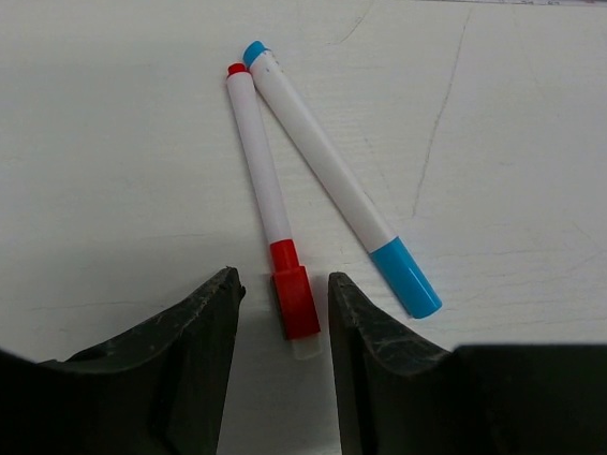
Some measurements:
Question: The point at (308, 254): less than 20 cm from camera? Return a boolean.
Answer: true

